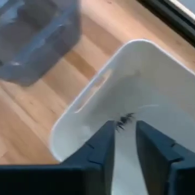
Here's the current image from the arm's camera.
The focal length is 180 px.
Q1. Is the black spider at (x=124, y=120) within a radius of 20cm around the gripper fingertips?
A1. yes

